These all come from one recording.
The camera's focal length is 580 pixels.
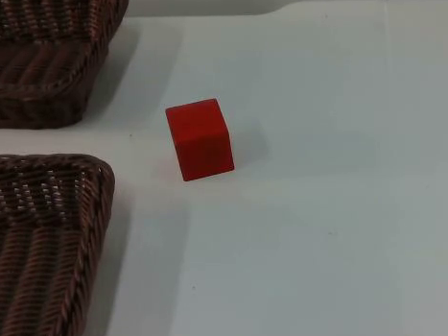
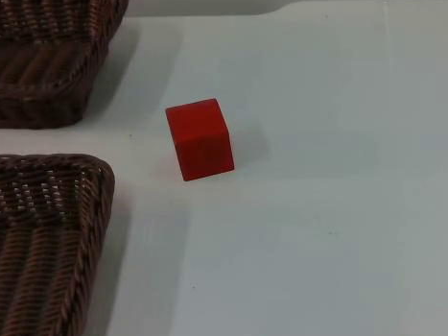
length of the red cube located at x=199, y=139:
6.8cm
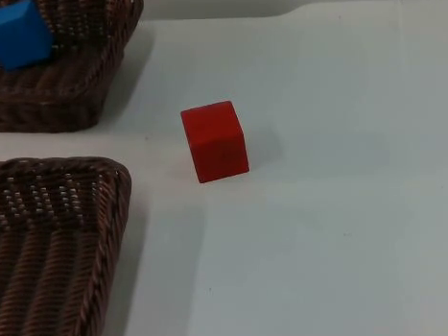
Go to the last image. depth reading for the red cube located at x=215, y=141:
51.4cm
